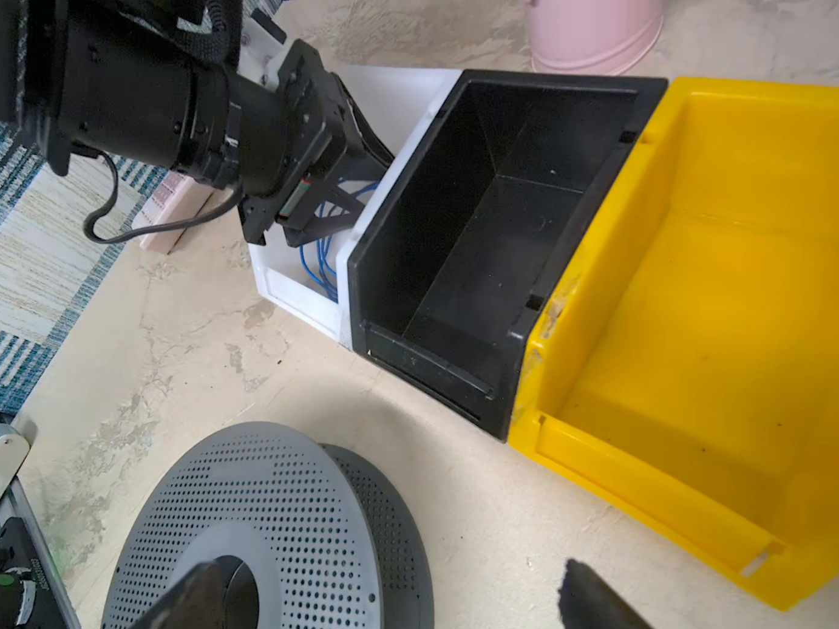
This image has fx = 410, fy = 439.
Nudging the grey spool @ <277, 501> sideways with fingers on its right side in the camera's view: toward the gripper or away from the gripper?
Away from the gripper.
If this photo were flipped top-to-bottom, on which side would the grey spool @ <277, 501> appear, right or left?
Left.
